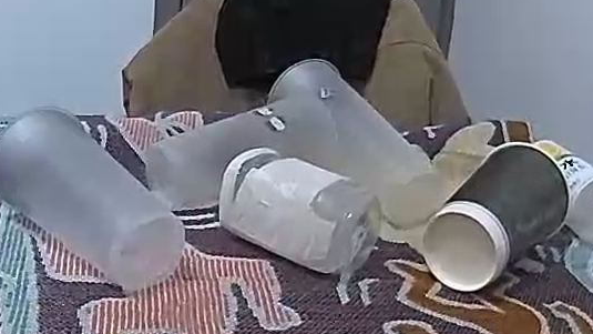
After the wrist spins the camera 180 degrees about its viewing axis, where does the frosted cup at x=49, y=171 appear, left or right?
right
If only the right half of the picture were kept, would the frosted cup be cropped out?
yes
